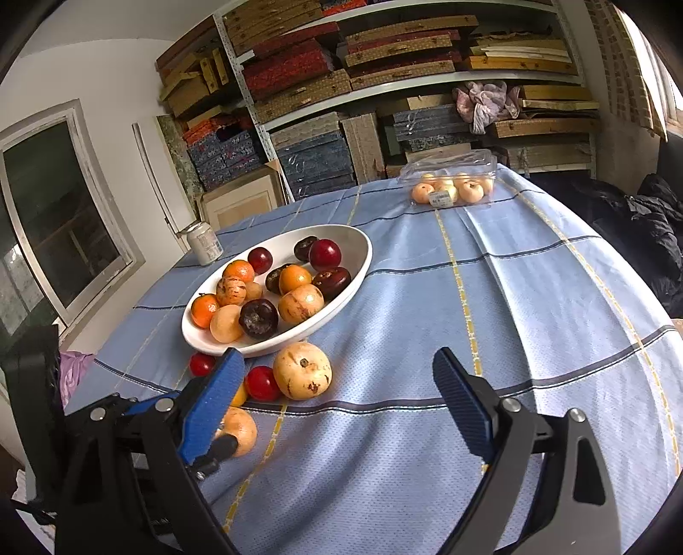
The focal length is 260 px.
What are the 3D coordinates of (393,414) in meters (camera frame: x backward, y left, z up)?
(-0.162, -0.039, -0.092)

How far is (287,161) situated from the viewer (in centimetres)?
136.6

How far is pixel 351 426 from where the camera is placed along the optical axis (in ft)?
0.542

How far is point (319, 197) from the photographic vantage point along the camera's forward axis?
0.658 m

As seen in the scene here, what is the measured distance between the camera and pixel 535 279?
209 millimetres

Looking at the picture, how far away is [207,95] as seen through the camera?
1.200m

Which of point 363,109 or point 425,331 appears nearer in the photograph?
point 425,331

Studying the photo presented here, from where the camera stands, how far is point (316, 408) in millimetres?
186

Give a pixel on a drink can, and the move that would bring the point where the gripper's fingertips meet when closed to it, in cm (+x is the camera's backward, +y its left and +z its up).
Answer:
(203, 244), offset (-39.0, 29.4, 11.7)

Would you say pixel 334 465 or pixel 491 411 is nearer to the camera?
pixel 491 411

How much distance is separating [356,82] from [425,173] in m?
0.976

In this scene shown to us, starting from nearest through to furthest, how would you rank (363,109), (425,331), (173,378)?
1. (425,331)
2. (173,378)
3. (363,109)

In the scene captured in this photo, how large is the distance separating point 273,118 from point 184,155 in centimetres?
75.1

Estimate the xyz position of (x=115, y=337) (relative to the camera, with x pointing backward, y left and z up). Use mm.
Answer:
(-389, 461, -118)

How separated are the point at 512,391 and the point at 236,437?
0.199 metres

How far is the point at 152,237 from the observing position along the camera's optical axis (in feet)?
4.164

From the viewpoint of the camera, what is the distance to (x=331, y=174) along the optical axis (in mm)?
1369

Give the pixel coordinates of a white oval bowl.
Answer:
[358,265]

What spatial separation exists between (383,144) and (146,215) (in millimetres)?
1431
